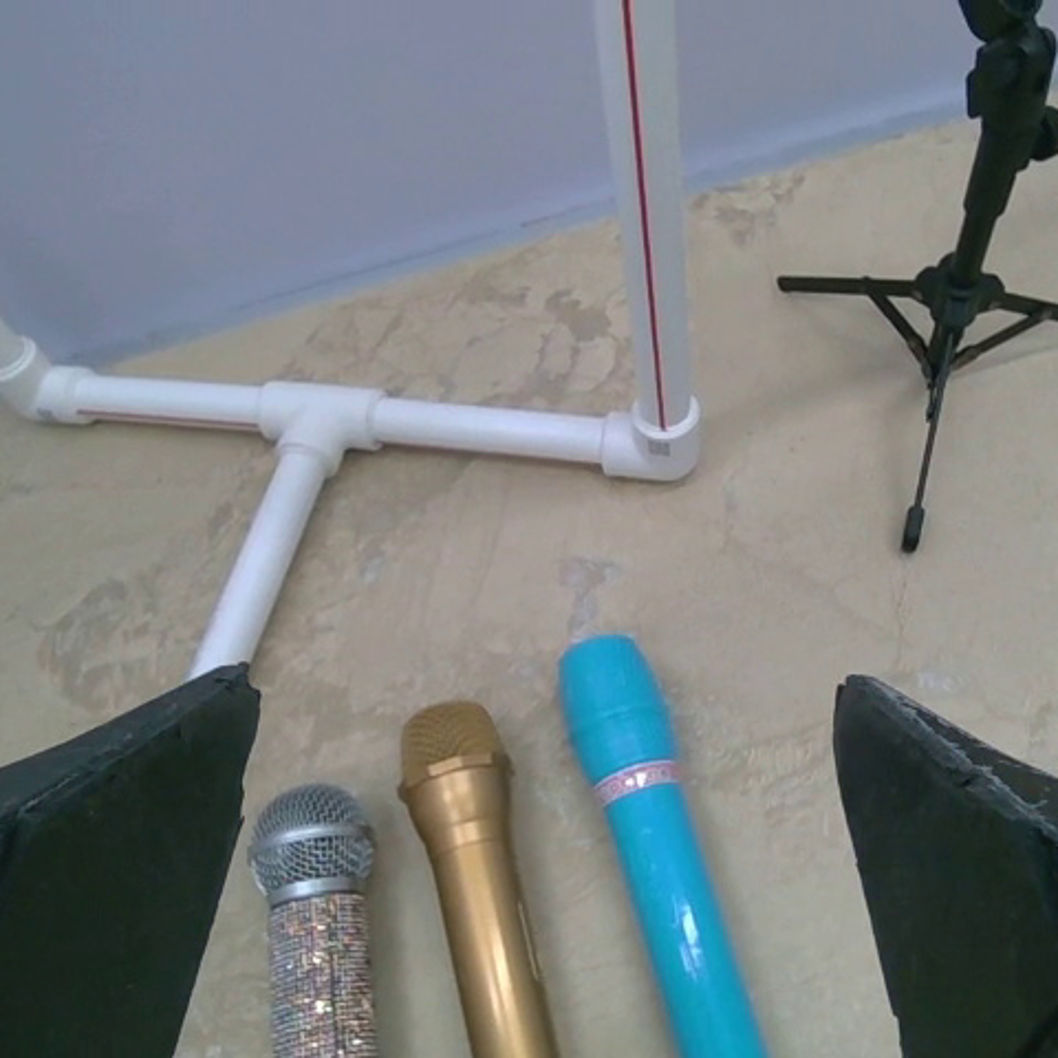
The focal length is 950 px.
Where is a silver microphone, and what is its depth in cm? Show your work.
Pixel: (311, 926)
Edge pixels: (270, 921), (367, 920)
Size in the image = √((367 − 270)² + (921 − 920)²) = 97 px
True size ≈ 3.7 cm
Distance = focal length × true size ÷ size in the image = 950 × 3.7 ÷ 97 = 36.2 cm
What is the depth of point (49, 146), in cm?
50.5
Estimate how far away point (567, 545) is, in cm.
48.8
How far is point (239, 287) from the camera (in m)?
0.609
